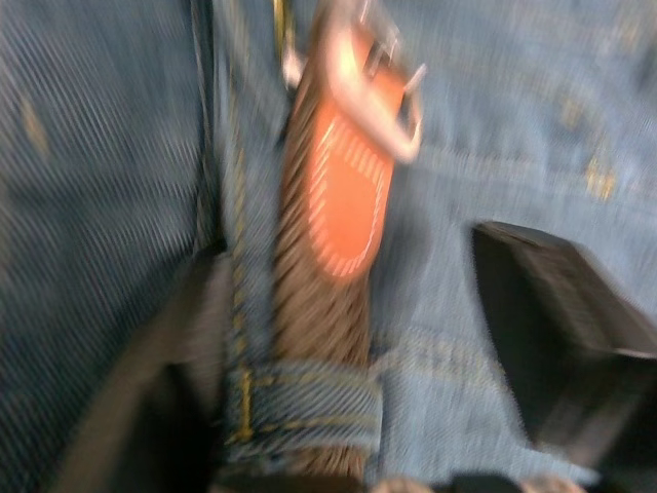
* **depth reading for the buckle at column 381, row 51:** 0.095 metres
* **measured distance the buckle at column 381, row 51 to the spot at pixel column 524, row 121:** 0.084 metres
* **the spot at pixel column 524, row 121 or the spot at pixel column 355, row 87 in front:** the spot at pixel column 355, row 87
